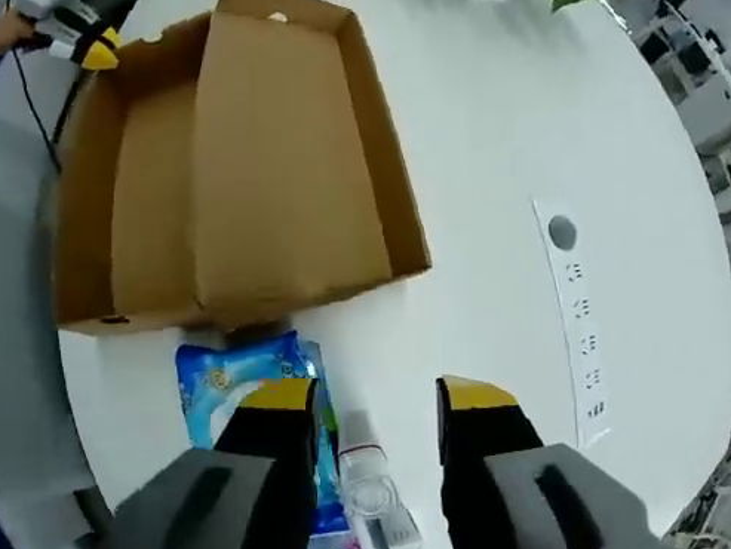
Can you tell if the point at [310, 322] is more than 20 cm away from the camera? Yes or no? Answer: yes
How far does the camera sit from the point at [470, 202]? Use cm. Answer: 28.7 cm
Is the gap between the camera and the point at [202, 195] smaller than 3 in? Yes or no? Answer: no
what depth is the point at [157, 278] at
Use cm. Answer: 25.0 cm
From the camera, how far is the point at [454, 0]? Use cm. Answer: 34.5 cm
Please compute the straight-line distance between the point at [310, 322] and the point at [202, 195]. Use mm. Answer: 135 mm
